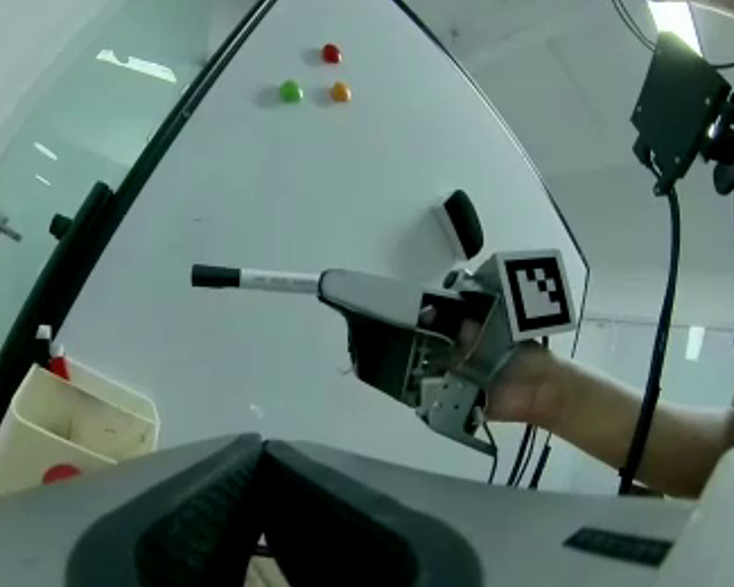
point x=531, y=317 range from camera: 24.3 centimeters
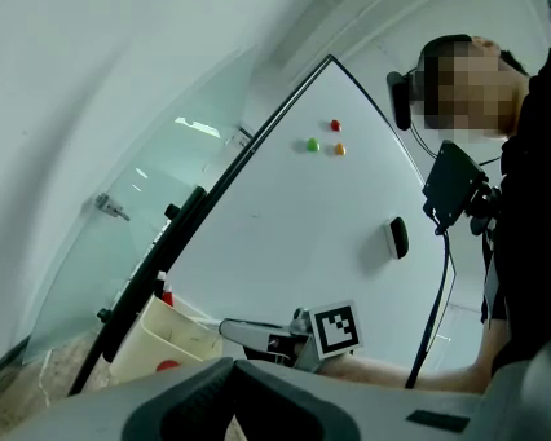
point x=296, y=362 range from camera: 21.7 centimeters
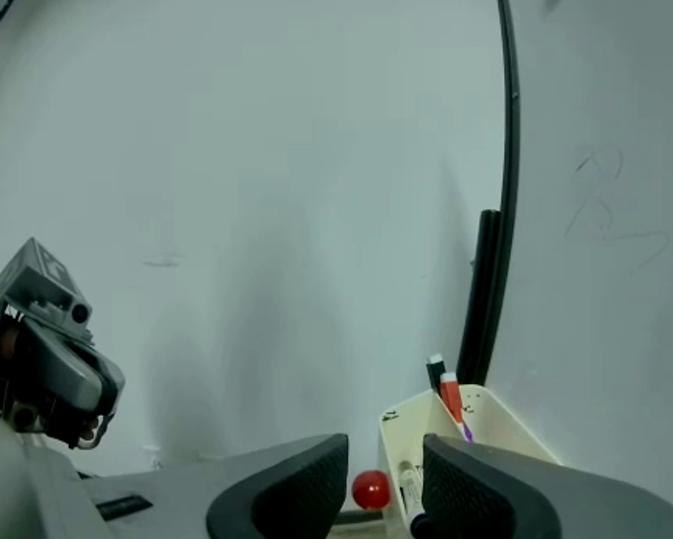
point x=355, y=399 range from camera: 63.1 centimeters
